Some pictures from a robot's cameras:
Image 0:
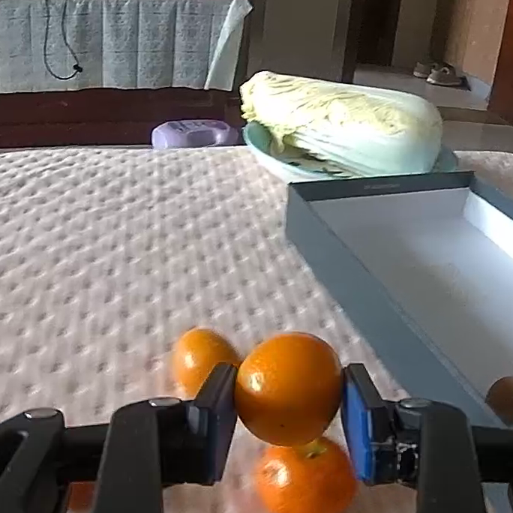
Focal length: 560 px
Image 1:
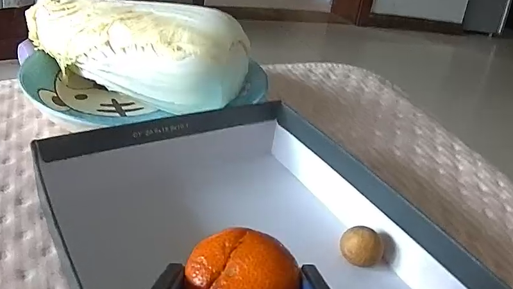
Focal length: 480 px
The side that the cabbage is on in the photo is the left.
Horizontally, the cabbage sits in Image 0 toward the right.
